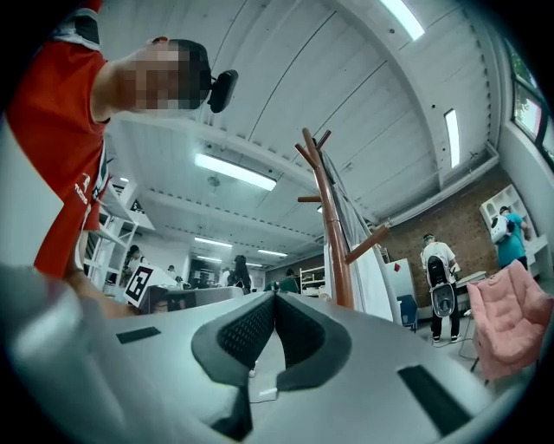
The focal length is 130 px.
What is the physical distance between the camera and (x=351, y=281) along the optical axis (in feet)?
0.680

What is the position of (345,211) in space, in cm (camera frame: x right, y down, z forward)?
(17.3, -2.9, 30.4)

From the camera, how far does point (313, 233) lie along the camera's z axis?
13.601 ft

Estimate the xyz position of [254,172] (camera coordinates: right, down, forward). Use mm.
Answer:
(-313, -702, 1727)

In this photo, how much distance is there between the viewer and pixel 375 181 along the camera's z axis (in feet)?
7.021

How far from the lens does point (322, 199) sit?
11.94 inches

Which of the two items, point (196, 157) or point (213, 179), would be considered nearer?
point (196, 157)

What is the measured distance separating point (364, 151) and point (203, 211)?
3.523 meters

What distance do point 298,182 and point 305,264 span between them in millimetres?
3828

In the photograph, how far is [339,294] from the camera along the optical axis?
0.658 ft

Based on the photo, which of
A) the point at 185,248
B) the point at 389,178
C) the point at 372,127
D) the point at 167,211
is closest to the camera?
the point at 372,127

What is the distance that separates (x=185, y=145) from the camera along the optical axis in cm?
161.0

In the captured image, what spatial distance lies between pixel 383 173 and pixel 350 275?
8.910 ft

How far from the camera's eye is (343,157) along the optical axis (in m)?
1.801

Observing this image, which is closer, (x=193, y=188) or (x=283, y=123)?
(x=283, y=123)

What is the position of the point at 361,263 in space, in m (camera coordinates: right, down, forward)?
(0.174, 0.083, 0.236)

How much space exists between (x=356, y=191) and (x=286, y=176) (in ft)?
4.917

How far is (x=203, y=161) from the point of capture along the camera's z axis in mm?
1510

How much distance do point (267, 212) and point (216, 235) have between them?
2.280 metres

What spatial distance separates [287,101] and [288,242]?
13.462 feet

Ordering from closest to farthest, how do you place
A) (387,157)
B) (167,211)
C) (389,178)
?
(387,157) → (389,178) → (167,211)

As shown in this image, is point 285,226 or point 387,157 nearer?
point 387,157

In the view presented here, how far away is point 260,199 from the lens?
2.789 meters
